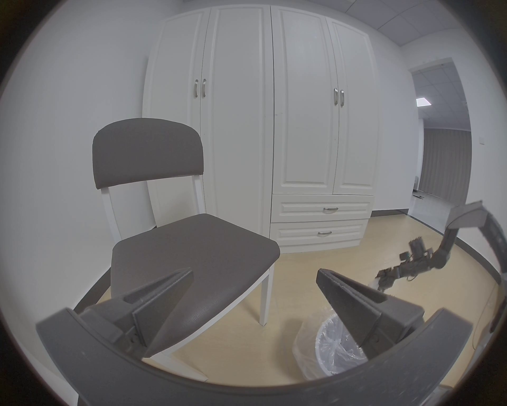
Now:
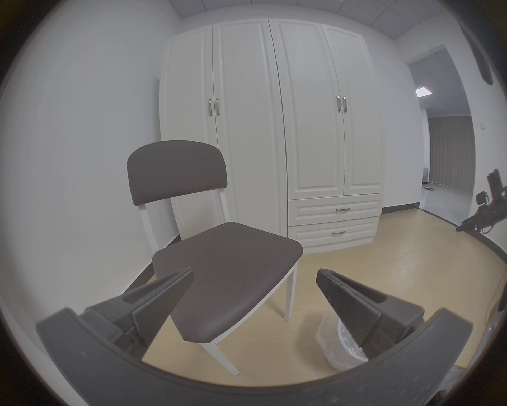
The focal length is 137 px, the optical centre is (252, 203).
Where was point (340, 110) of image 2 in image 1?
[336, 104]
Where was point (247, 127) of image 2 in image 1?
[234, 112]
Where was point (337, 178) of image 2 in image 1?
[327, 175]
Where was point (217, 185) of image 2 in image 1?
[191, 171]
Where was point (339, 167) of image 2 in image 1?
[330, 163]
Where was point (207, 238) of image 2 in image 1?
[174, 229]
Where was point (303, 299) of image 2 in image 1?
[281, 302]
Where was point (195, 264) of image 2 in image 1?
[153, 259]
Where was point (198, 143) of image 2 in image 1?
[173, 123]
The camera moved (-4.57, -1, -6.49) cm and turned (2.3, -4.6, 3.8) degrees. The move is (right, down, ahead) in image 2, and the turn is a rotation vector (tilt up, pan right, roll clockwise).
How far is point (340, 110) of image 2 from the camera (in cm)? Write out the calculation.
Match in image 1: (336, 104)
Lens distortion: too large to triangulate
Estimated depth ≈ 66.6 cm
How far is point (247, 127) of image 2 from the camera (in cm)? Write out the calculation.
Match in image 1: (234, 112)
Lens distortion: too large to triangulate
Estimated depth ≈ 73.0 cm
